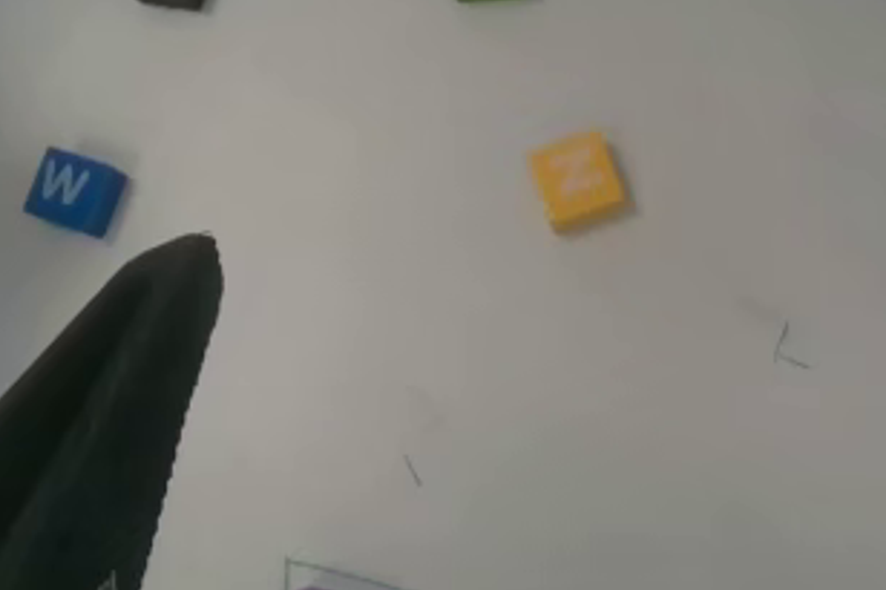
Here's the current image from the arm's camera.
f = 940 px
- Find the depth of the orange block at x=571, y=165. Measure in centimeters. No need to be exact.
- around 35 cm
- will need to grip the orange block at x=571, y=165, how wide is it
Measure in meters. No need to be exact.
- around 0.03 m
